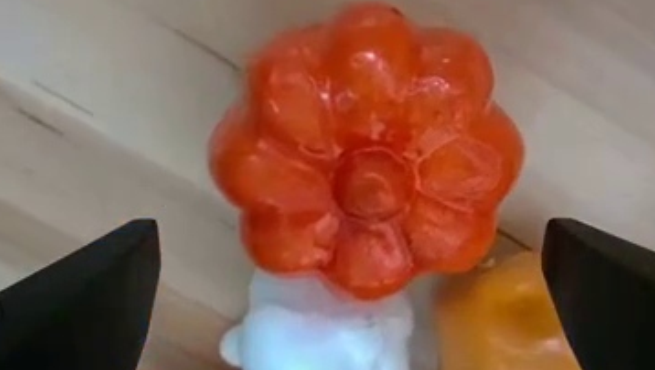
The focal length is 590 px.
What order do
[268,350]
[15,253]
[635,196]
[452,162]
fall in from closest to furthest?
[452,162] → [268,350] → [635,196] → [15,253]

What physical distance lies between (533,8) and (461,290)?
8.9 centimetres

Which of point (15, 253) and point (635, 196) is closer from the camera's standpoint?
point (635, 196)

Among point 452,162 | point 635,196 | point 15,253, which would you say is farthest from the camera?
point 15,253

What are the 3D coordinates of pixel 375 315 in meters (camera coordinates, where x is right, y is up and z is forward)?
(0.015, -0.040, 0.186)

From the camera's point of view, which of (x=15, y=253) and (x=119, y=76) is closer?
(x=119, y=76)

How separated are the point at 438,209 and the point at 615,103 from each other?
3.23 inches

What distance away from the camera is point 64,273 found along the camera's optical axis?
80 mm

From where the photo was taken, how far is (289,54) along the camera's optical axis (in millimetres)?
144

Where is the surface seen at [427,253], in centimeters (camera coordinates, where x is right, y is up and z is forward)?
(2.4, -1.7, 15.0)

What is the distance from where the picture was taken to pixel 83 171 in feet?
0.69

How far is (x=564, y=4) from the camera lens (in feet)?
0.57

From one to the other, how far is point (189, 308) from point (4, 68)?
0.11 m

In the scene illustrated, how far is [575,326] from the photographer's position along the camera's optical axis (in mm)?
100

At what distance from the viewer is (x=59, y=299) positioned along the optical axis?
0.239ft

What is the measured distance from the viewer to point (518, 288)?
0.589 ft

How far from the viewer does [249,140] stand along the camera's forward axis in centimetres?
14.9

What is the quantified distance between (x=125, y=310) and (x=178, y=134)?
0.395 feet

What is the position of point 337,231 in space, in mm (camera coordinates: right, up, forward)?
(2, -11, 150)

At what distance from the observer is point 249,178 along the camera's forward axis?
14.9 cm

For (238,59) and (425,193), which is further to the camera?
(238,59)

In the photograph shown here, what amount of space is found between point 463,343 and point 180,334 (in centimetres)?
11.4
